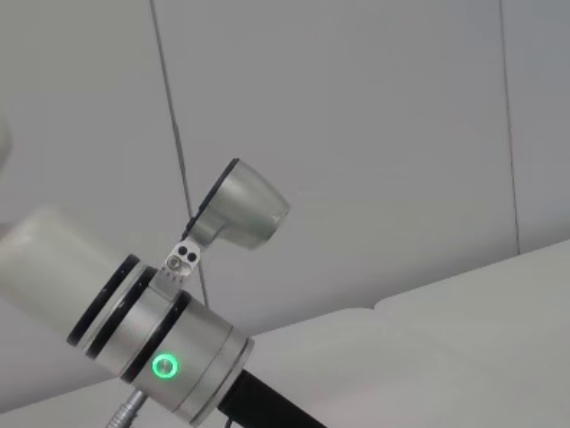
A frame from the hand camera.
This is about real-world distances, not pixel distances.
Can you measure point (282, 172) to point (58, 71)? No need to be exact. Answer: Going straight from point (282, 172) to point (58, 71) covers 10 inches.
Can you measure point (82, 293) to point (314, 136)? No need to be exact. Answer: Going straight from point (82, 293) to point (314, 136) covers 19 inches.
Can you measure point (311, 283) to point (458, 323)? No need to be exact. Answer: Going straight from point (311, 283) to point (458, 323) covers 7 inches.
what is distance of point (282, 172) to the camera
No need to be exact. Answer: In camera coordinates, point (282, 172) has a depth of 36 inches.
Of point (82, 293) and point (118, 81), which lies nearer to the camera? Answer: Comparing how far point (82, 293) and point (118, 81) are from the camera, the nearer is point (82, 293).
I want the one farther from the camera, point (58, 71) or point (311, 283). Answer: Between point (58, 71) and point (311, 283), the more distant from the lens is point (311, 283).
Give the depth of point (458, 323) relative to the camera. No need to be exact. Answer: The distance between the camera and point (458, 323) comes out to 34 inches.
